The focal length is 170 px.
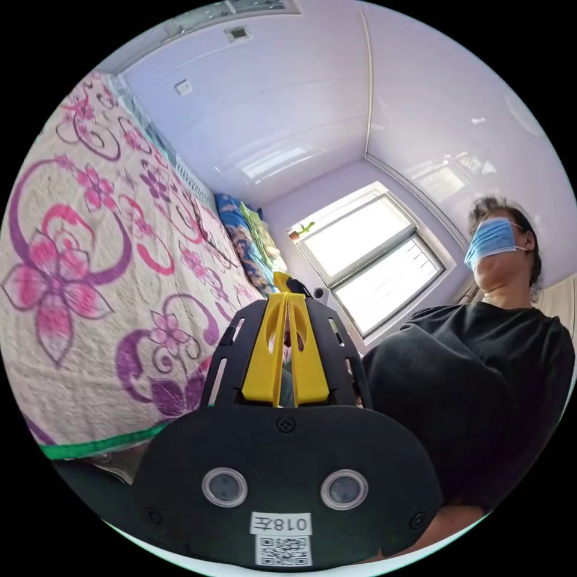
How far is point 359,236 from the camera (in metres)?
1.75

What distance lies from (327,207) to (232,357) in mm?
2094

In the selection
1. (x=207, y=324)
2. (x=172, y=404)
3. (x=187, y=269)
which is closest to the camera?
(x=172, y=404)

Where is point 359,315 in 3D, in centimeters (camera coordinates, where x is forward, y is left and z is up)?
(174.8, -75.3, -24.3)

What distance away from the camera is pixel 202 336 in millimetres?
275

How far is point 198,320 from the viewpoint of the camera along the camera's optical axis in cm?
28.6

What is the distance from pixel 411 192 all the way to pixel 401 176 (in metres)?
0.26

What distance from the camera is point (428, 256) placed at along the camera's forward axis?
5.567 feet

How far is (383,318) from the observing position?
1.62m

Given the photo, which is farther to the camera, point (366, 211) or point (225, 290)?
point (366, 211)

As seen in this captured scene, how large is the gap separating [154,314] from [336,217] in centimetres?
206.9

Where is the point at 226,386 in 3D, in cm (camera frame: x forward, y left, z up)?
(6.2, 2.7, -4.0)

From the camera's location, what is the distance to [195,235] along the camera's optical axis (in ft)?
1.76

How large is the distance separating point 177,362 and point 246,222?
134.4cm

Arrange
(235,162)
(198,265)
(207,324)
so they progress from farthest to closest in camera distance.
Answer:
(235,162)
(198,265)
(207,324)

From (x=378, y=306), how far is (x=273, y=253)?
1.26 meters

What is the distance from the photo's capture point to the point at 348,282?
177.3cm

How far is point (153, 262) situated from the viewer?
246mm

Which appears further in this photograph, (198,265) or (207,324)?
(198,265)

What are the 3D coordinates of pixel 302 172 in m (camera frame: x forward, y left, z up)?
(1.771, -0.152, 1.490)

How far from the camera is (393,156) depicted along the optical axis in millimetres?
1493

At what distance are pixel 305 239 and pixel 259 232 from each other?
62.9cm

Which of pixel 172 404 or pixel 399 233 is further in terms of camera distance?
pixel 399 233
